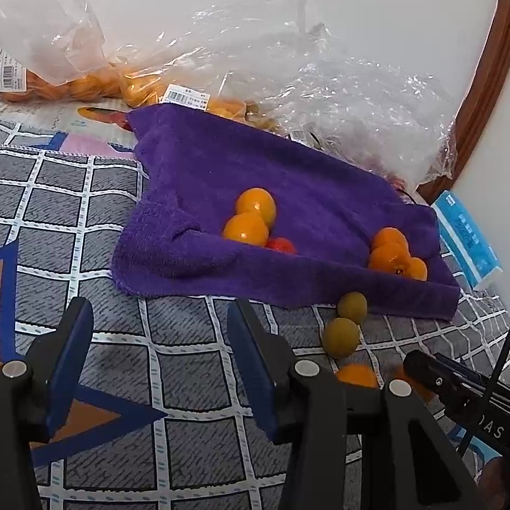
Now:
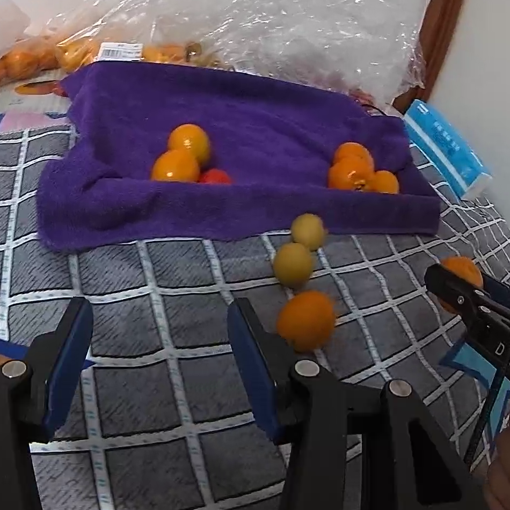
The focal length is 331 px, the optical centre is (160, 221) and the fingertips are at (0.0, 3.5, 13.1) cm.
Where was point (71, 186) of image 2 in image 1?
[159, 232]
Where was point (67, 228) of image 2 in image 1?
[143, 273]
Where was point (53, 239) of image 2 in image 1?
[127, 281]
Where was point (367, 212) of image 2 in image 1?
[400, 295]
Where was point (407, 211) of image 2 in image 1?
[431, 297]
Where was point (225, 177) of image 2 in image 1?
[289, 246]
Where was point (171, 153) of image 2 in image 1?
[245, 215]
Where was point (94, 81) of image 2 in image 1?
[169, 124]
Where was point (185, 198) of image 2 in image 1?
[260, 262]
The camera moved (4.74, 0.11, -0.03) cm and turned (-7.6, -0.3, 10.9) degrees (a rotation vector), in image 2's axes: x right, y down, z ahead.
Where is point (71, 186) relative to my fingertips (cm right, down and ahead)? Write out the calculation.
In image 1: (159, 232)
Lens distortion: small
Corrected for the turn = (159, 232) rotated by (7.6, 0.3, -10.9) degrees = (159, 188)
Shift in x = 159 - 71 = 88 px
Pixels from centre = 159 - 160 = -1 px
Depth = (focal length * move right - pixels from centre * move ahead) / shift = (331 * 4.74 - (-1) * (-0.03)) / 88 = (1568.94 - 0.03) / 88 = 1568.91 / 88 = 17.8 cm
Right of the camera ~ -4.9 cm
Down from the camera ~ -2.0 cm
Offset = (right, down, depth) - fingertips = (-4.9, -2.0, 17.8) - (0.0, 3.5, 13.1) = (-4.9, -5.5, 4.7) cm
Between the fingers? no
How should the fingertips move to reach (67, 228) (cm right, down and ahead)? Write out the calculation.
In image 1: (143, 273)
Lens distortion: small
Corrected for the turn = (143, 273) rotated by (7.6, 0.3, -10.9) degrees = (151, 231)
Shift in x = 151 - 67 = 84 px
Pixels from centre = 151 - 160 = -9 px
Depth = (focal length * move right - pixels from centre * move ahead) / shift = (331 * 4.74 - (-9) * (-0.03)) / 84 = (1568.94 - 0.27) / 84 = 1568.67 / 84 = 18.7 cm
Right of the camera = (x - centre x) * depth / focal length = (67 - 160) * 18.7 / 331 = -5.3 cm
Down from the camera = (y - centre y) * depth / focal length = (228 - 221) * 18.7 / 331 = 0.4 cm
Offset = (right, down, depth) - fingertips = (-5.3, 0.4, 18.7) - (0.0, 3.5, 13.1) = (-5.3, -3.1, 5.6) cm
Between the fingers? no
